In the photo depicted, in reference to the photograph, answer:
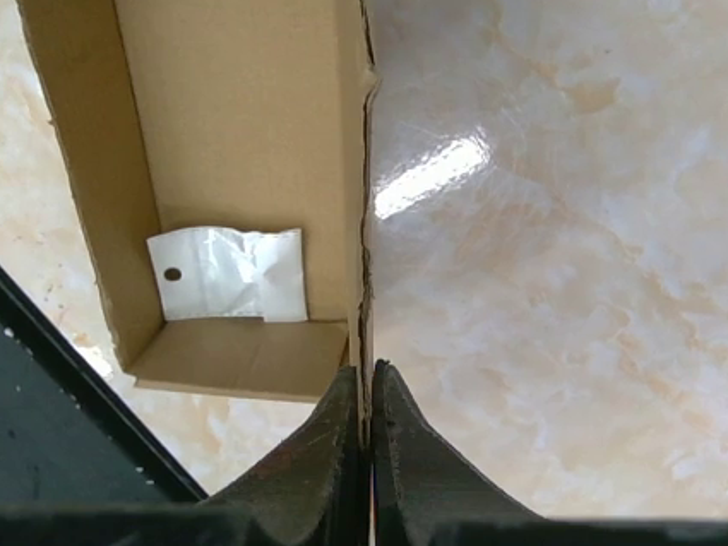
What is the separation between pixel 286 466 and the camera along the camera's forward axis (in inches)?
3.50

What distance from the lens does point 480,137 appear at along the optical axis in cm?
29.5

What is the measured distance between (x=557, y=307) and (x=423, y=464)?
0.256 m

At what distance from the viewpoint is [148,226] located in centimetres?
29.8

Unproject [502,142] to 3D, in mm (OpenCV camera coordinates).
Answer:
(61, -57, 296)

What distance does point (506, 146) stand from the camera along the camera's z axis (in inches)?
11.67

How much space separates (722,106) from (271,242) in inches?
8.10

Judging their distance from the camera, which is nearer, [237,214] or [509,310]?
[237,214]

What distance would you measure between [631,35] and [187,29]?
0.180 metres

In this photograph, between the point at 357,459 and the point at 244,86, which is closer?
the point at 357,459

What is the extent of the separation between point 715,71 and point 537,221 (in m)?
0.098

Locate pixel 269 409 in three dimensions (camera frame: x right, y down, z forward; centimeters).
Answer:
(-5.0, 7.3, 35.9)

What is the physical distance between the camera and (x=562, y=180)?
302 mm

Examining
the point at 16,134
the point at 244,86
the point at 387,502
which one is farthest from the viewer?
the point at 16,134

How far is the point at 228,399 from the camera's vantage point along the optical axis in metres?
0.357

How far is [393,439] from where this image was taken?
0.324 feet

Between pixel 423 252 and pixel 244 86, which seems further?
pixel 423 252

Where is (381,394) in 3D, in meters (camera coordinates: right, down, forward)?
(0.003, 0.022, 0.122)

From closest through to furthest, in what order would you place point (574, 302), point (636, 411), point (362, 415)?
point (362, 415), point (574, 302), point (636, 411)

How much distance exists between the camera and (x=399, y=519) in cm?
6.9

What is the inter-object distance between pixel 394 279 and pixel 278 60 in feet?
0.376

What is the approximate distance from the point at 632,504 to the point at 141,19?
358mm

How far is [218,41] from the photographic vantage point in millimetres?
269
